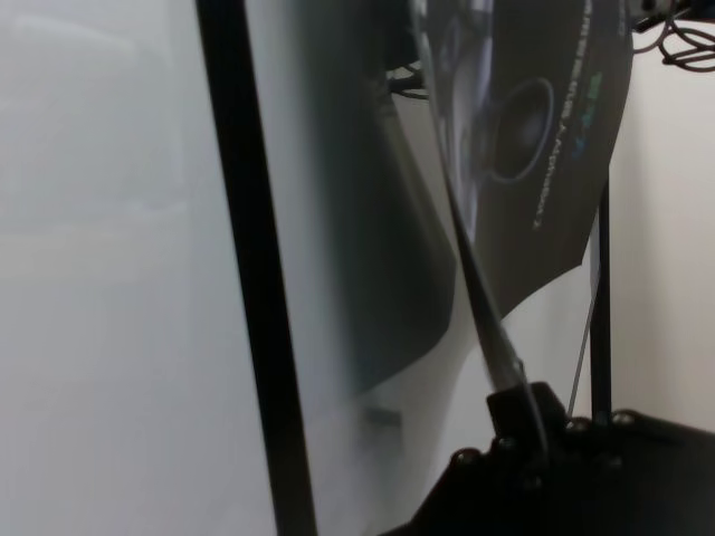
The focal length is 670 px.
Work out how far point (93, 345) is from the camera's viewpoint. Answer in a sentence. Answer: From the look of it, point (93, 345) is 19.8 cm from the camera.
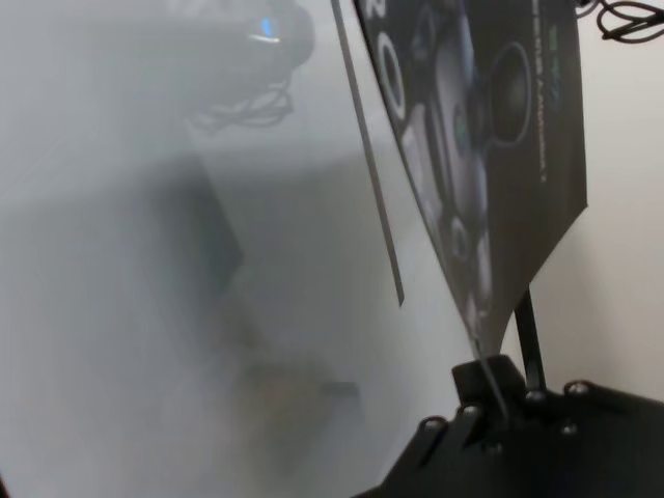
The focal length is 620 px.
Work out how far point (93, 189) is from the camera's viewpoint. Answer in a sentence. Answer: From the look of it, point (93, 189) is 27.9 cm from the camera.
